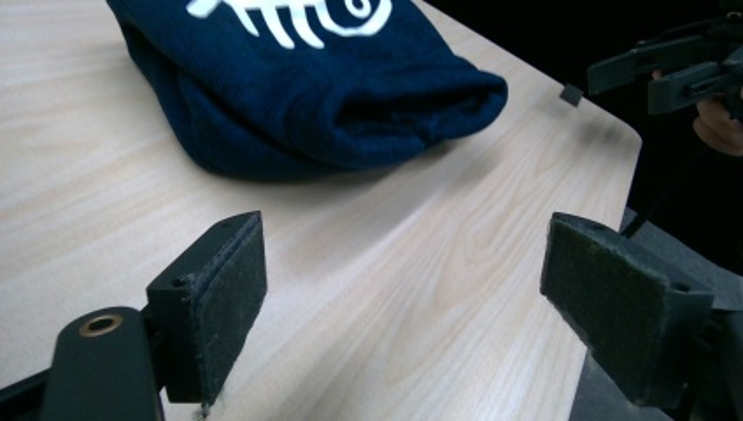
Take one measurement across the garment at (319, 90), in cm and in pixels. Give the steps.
Real size: about 21.0 cm
Edge pixels: (155, 90), (507, 90)
Apparent size = 507 - 155 = 352 px
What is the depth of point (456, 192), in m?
0.237
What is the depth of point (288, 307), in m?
0.154
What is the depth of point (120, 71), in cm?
21.5
